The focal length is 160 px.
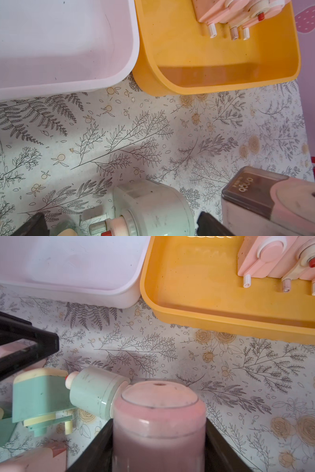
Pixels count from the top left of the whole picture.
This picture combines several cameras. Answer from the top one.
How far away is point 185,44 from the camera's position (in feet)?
0.99

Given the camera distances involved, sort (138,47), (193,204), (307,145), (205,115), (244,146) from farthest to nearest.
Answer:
(307,145), (244,146), (205,115), (193,204), (138,47)

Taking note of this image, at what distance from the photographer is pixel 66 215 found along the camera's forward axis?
168 mm

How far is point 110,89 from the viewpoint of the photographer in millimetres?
216

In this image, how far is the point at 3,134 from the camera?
14.2 cm

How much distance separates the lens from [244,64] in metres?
0.39

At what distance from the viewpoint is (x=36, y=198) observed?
0.500 feet

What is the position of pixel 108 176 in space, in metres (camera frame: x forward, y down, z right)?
(0.201, 0.073, -0.067)

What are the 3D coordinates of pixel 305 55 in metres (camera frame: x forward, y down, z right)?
(0.568, -0.167, 0.412)

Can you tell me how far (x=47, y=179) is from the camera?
161 mm

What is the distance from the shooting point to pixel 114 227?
0.453 ft

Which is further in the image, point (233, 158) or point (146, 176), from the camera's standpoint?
point (233, 158)

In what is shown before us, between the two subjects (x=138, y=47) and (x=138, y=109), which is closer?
(x=138, y=47)

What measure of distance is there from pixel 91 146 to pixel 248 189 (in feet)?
0.58

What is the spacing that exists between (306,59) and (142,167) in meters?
0.60

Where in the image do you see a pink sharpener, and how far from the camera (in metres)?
(308, 207), 0.146 metres

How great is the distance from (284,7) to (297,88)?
8.73 inches

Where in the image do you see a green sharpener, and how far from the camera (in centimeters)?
(151, 217), 14.2 centimeters

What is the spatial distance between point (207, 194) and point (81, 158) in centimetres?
22.3
